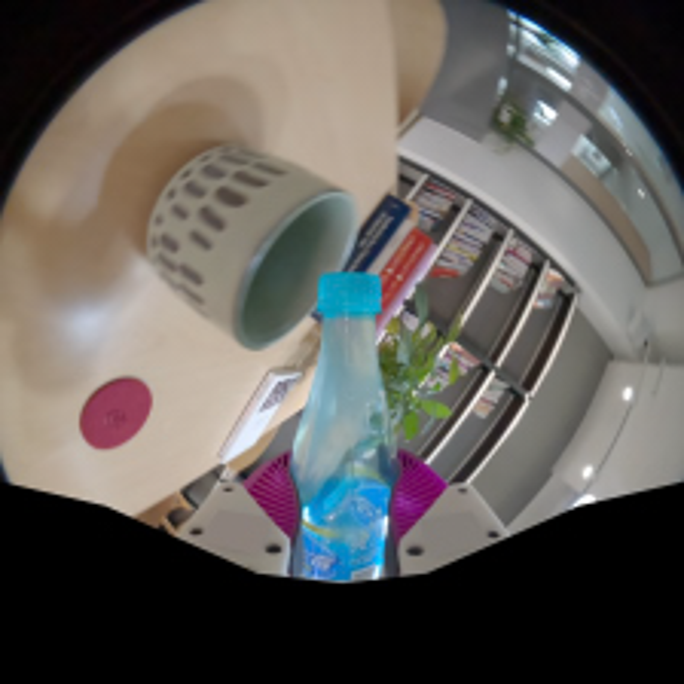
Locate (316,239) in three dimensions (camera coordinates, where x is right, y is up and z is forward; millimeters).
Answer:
(-17, 66, 164)

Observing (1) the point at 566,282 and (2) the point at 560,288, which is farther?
(2) the point at 560,288

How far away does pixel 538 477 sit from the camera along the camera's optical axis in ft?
6.12

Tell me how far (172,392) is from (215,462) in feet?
1.14

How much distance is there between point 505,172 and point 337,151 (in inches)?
90.38

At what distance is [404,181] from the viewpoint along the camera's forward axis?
7.022 ft

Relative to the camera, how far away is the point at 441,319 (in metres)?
2.04

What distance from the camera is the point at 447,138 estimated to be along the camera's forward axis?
5.442 ft

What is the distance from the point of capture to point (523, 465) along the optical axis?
74.75 inches

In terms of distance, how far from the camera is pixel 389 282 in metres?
0.43

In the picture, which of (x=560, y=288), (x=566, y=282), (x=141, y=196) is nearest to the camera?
(x=141, y=196)

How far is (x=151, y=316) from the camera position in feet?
0.51

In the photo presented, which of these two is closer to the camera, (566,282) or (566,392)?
(566,282)

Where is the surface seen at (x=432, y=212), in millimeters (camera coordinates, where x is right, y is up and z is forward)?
(720, 1044, 1897)

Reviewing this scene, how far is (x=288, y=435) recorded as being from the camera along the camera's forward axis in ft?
7.43

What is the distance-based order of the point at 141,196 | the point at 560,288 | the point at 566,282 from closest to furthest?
the point at 141,196
the point at 566,282
the point at 560,288

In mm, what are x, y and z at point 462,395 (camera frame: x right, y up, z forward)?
(974, -441, 1993)

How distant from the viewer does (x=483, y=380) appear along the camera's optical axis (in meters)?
1.77

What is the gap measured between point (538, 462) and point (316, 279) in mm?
2874

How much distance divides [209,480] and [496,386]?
3.02 m

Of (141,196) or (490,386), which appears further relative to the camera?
(490,386)

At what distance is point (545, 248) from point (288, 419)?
2.67 metres

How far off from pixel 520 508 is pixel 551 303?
2.11 m
